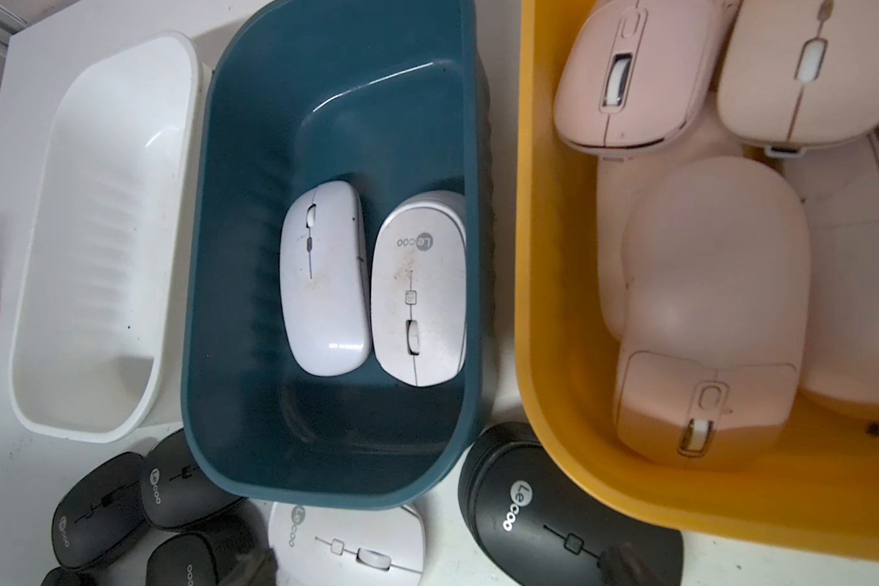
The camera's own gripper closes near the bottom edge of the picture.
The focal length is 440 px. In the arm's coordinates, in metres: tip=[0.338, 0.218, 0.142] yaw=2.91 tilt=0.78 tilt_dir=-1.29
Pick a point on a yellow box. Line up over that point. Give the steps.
Yellow box: at (563, 464)
Going straight down, the gripper lands at: (544, 497)
Gap right in the image ≈ 0.015 m
Gap up in the image ≈ 0.017 m
Image right, in the arm's axes = (cos(yaw), sin(yaw)) = (cos(2.91), sin(2.91)) = (-0.973, 0.230)
Image up, in the arm's axes = (-sin(yaw), cos(yaw)) = (-0.230, -0.973)
Move = gap right × image right + gap up × image up = 0.015 × (-0.973, 0.230) + 0.017 × (-0.230, -0.973) = (-0.019, -0.013) m
Target = tip + move = (0.338, 0.218) + (-0.019, -0.013) = (0.319, 0.205) m
Length of the move = √((-0.019)² + (-0.013)²) = 0.023 m
Lined up already (within 0.02 m)? 0.023 ≥ 0.02, so no
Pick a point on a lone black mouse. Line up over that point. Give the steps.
Lone black mouse: at (538, 517)
Going straight down, the gripper lands at: (544, 497)
Gap right in the image ≈ -0.003 m
Gap up in the image ≈ -0.007 m
Image right, in the arm's axes = (cos(yaw), sin(yaw)) = (cos(2.91), sin(2.91)) = (-0.973, 0.230)
Image up, in the arm's axes = (-sin(yaw), cos(yaw)) = (-0.230, -0.973)
Move = gap right × image right + gap up × image up = -0.003 × (-0.973, 0.230) + (-0.007) × (-0.230, -0.973) = (0.005, 0.006) m
Target = tip + move = (0.338, 0.218) + (0.005, 0.006) = (0.343, 0.224) m
Length of the move = √(0.005² + 0.006²) = 0.008 m
Lined up already (within 0.02 m)? 0.008 < 0.02, so yes
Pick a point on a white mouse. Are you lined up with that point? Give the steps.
White mouse: at (355, 553)
Going straight down, the gripper lands at: (544, 497)
Gap right in the image ≈ -0.096 m
Gap up in the image ≈ -0.033 m
Image right, in the arm's axes = (cos(yaw), sin(yaw)) = (cos(2.91), sin(2.91)) = (-0.973, 0.230)
Image up, in the arm's axes = (-sin(yaw), cos(yaw)) = (-0.230, -0.973)
Move = gap right × image right + gap up × image up = -0.096 × (-0.973, 0.230) + (-0.033) × (-0.230, -0.973) = (0.101, 0.010) m
Target = tip + move = (0.338, 0.218) + (0.101, 0.010) = (0.439, 0.228) m
Length of the move = √(0.101² + 0.010²) = 0.101 m
Lined up (within 0.02 m)? 0.101 ≥ 0.02, so no
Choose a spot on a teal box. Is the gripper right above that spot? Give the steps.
Teal box: at (240, 161)
Going straight down, the gripper lands at: (544, 497)
Gap right in the image ≈ -0.172 m
Gap up in the image ≈ 0.170 m
Image right, in the arm's axes = (cos(yaw), sin(yaw)) = (cos(2.91), sin(2.91)) = (-0.973, 0.230)
Image up, in the arm's axes = (-sin(yaw), cos(yaw)) = (-0.230, -0.973)
Move = gap right × image right + gap up × image up = -0.172 × (-0.973, 0.230) + 0.170 × (-0.230, -0.973) = (0.128, -0.205) m
Target = tip + move = (0.338, 0.218) + (0.128, -0.205) = (0.466, 0.013) m
Length of the move = √(0.128² + (-0.205)²) = 0.242 m
Lined up (within 0.02 m)? 0.242 ≥ 0.02, so no
